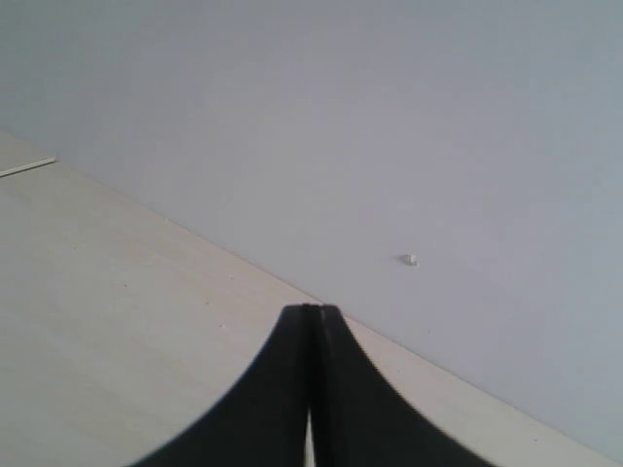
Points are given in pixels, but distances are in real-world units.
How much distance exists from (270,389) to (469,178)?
0.559 m

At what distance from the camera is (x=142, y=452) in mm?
353

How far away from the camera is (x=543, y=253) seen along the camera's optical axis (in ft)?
2.011

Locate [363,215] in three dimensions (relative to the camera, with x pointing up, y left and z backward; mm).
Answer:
(-5, -72, -638)

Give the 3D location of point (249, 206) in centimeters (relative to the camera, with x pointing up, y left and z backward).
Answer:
(0.7, 8.3, -66.3)

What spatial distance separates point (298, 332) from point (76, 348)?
375 millimetres

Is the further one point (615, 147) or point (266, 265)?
point (266, 265)

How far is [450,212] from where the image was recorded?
61.5cm

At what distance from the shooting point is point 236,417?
0.229 feet

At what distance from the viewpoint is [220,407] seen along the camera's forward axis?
0.240 ft

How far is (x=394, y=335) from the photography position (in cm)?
69.7

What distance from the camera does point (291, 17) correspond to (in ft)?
1.846

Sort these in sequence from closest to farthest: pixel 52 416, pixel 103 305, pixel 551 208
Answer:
pixel 52 416 < pixel 103 305 < pixel 551 208

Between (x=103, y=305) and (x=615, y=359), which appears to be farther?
(x=615, y=359)

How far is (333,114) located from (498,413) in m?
0.473

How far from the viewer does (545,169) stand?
0.575 metres

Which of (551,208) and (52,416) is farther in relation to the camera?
(551,208)

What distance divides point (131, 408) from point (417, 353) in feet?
1.441

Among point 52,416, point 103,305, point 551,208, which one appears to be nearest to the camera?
point 52,416

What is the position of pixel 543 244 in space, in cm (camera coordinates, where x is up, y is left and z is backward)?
(-4.1, -29.5, -60.9)

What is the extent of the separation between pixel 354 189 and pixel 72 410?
1.308 feet

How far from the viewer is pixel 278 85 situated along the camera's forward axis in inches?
23.40

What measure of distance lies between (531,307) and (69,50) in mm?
694
